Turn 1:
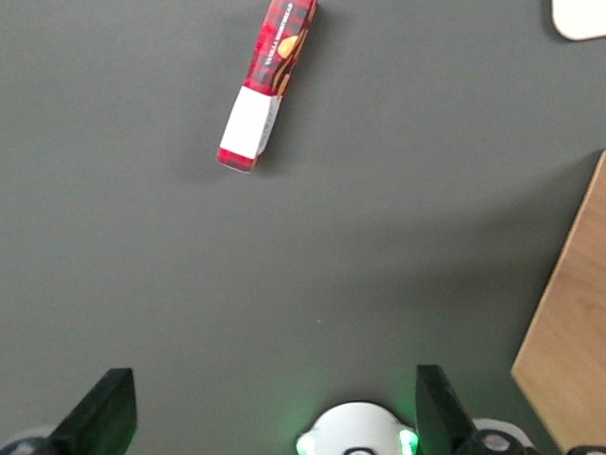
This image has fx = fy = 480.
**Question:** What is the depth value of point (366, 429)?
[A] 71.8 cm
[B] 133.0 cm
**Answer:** [A]

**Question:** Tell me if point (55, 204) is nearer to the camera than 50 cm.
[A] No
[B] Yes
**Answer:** [A]

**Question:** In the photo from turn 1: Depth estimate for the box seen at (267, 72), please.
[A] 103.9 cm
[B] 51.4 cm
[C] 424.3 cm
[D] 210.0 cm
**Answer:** [B]

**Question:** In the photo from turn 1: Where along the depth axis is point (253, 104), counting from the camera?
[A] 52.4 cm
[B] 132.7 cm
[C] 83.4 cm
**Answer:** [A]

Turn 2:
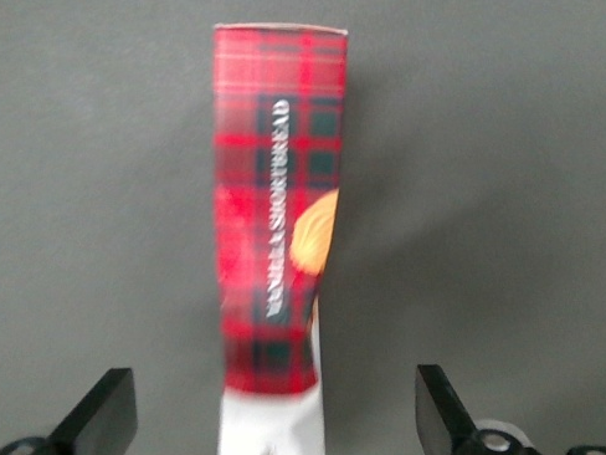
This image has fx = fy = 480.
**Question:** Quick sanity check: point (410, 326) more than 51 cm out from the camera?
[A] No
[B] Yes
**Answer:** [A]

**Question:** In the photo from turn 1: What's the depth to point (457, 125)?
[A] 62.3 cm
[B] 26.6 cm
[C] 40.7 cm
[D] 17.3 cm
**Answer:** [A]

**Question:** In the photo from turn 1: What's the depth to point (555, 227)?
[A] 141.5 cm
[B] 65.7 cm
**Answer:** [B]

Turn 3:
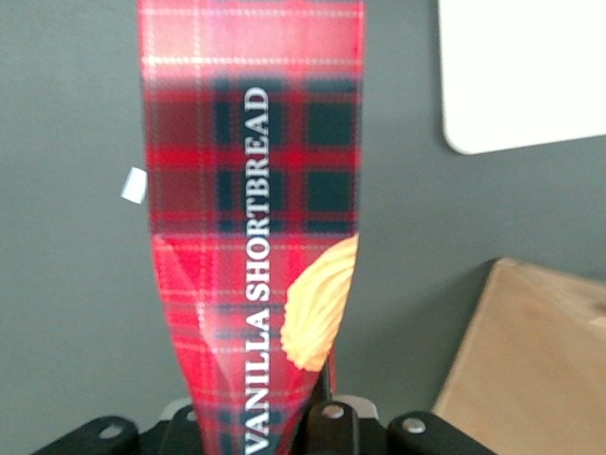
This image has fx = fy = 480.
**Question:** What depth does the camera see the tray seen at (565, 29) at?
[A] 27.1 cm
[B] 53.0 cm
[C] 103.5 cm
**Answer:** [B]

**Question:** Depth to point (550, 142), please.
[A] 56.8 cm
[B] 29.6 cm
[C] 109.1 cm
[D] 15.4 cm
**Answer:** [A]

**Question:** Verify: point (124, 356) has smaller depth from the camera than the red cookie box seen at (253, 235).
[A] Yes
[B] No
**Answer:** [B]

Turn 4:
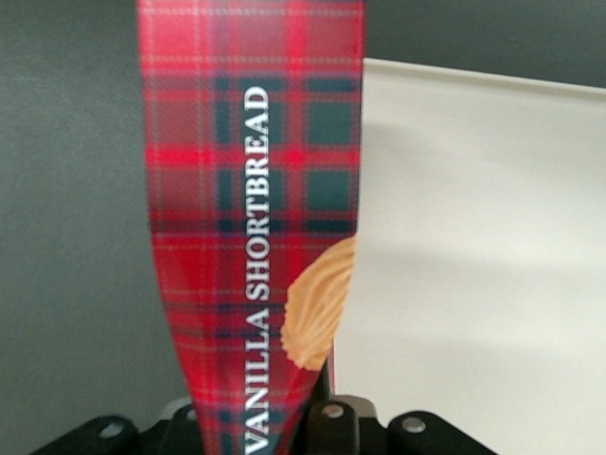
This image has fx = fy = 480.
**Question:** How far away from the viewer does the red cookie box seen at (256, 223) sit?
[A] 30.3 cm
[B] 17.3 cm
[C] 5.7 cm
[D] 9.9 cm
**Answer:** [D]

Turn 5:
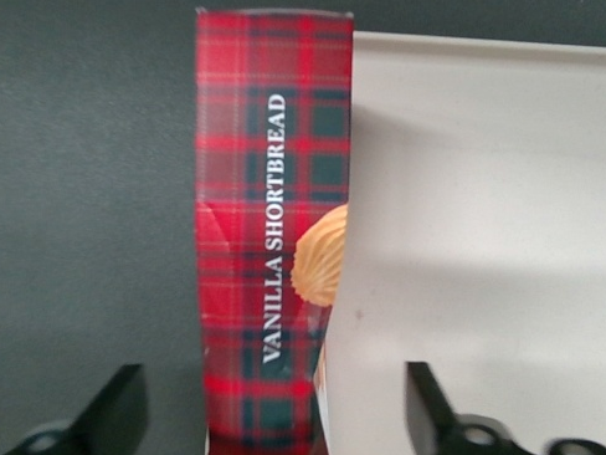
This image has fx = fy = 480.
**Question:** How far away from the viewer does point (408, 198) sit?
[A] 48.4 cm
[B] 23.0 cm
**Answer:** [B]

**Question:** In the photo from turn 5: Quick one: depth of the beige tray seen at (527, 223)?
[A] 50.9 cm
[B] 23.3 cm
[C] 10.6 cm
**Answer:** [B]

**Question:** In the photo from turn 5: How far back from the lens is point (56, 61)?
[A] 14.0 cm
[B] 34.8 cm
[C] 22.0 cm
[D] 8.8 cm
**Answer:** [C]

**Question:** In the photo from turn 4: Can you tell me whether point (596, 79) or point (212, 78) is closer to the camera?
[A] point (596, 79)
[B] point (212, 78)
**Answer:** [B]

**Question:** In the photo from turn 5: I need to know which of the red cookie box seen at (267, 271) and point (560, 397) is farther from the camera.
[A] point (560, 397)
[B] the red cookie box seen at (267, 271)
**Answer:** [A]

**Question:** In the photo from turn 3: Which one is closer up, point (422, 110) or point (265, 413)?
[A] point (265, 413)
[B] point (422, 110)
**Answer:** [A]

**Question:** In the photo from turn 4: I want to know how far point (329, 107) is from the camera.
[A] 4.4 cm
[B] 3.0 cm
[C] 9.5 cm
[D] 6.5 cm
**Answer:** [C]

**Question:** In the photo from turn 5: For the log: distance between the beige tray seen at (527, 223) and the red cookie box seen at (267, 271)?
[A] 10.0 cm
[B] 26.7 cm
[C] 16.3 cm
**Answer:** [C]

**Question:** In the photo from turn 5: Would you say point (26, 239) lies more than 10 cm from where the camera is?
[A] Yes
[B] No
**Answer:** [A]

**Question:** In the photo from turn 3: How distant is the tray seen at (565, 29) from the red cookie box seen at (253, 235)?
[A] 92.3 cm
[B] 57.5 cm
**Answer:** [B]

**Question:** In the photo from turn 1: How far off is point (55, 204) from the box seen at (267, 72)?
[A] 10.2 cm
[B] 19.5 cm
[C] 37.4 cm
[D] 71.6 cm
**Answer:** [C]

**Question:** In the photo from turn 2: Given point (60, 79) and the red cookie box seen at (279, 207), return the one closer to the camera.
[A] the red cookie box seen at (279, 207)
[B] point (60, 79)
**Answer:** [A]

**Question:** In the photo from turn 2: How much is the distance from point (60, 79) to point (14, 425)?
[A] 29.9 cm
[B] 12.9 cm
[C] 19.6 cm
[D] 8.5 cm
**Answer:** [C]

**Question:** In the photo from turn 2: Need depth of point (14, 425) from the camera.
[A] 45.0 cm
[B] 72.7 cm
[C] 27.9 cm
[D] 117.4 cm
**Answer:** [C]

